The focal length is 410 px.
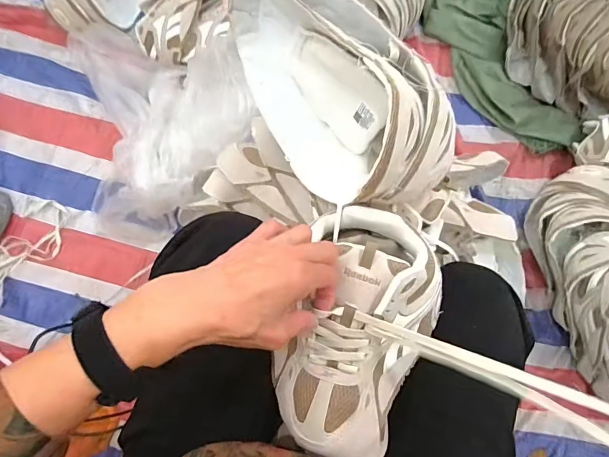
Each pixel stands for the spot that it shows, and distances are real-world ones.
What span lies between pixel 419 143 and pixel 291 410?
0.273m

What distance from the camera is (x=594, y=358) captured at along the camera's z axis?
0.698 meters

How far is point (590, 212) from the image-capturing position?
2.343 ft

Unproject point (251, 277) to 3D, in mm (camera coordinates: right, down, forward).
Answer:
(-38, 36, 300)

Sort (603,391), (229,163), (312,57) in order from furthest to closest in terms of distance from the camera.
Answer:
(603,391)
(229,163)
(312,57)

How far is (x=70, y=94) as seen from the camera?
3.144 feet

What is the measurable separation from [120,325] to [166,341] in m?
0.030

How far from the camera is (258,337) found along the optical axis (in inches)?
11.67

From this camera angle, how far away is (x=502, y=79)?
907mm

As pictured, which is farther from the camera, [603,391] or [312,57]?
[603,391]

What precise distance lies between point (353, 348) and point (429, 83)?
244mm

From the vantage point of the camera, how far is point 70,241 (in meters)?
0.860

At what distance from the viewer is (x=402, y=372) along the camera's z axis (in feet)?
1.292

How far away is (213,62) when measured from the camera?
0.747 metres

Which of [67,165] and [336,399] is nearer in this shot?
[336,399]

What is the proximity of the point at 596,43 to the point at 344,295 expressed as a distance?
804mm

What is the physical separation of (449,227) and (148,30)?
73.1 centimetres

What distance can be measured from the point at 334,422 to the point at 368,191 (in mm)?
211

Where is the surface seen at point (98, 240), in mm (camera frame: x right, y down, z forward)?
(-424, 26, 867)

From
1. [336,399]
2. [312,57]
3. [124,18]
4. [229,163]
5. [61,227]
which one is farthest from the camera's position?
[124,18]

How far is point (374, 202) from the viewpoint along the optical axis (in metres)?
0.380

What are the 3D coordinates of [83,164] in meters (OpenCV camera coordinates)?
(-0.481, -0.140, 0.923)

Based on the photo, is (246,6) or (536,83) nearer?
(246,6)
